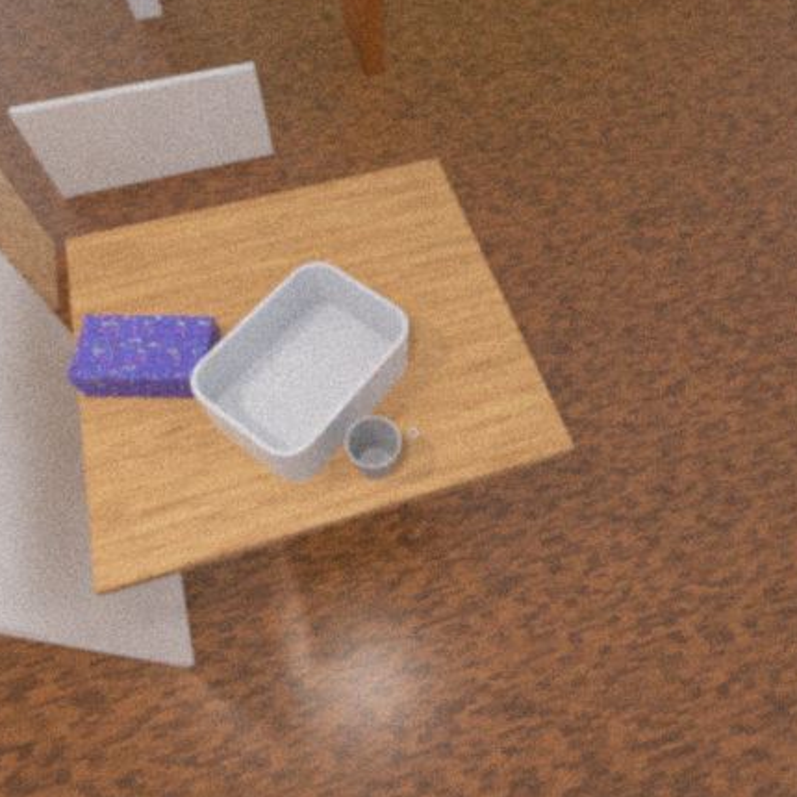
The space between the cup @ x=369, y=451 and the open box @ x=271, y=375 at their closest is 0.8 inches.
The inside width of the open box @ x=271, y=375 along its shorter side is 8.4 inches.
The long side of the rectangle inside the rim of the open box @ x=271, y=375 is 11.8 inches.
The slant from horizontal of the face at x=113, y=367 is 0 deg.
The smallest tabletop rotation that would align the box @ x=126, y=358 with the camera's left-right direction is 1 deg.
